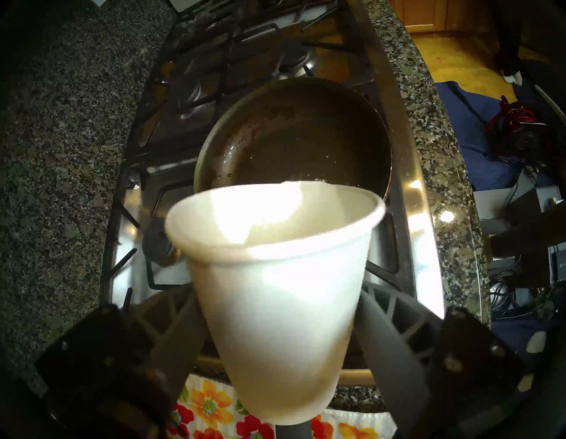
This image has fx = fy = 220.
<question>When you look at this photo, can you tell me which of the two, the spot at pixel (192,148) or the spot at pixel (391,370), is positioned farther away from the camera that took it?
A: the spot at pixel (391,370)
B: the spot at pixel (192,148)</question>
<answer>B: the spot at pixel (192,148)</answer>
<question>Which of the spot at pixel (168,182) and the spot at pixel (465,182) is at the front, depth-wise?
A: the spot at pixel (465,182)
B: the spot at pixel (168,182)</question>
<answer>A: the spot at pixel (465,182)</answer>
<question>Checking: how far is the spot at pixel (361,331) from my camera right now?
A: 33.9 centimeters
B: 8.7 centimeters
C: 17.2 centimeters</question>
<answer>B: 8.7 centimeters</answer>
<question>Estimate depth: the spot at pixel (131,32).
A: 108.0 centimeters
B: 45.3 centimeters
C: 166.8 centimeters
D: 70.0 centimeters</question>
<answer>B: 45.3 centimeters</answer>
